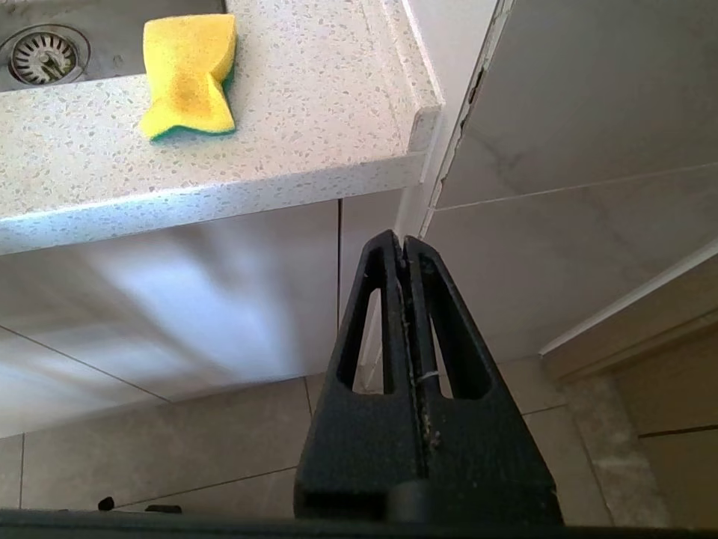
Q1. Guess how far the sponge at (188, 75) is from the lens. (in mm)
A1. approx. 312 mm

Q2. Checking: how far is point (708, 380) from my camera right now, in mm?
A2. approx. 871 mm

Q3. Give me the direct distance from the sponge at (188, 75) to point (601, 162). (in mm)
A3. approx. 299 mm

Q4. Does the gap between the lens and point (657, 166) exceed 570 mm? Answer yes or no.
A4. no

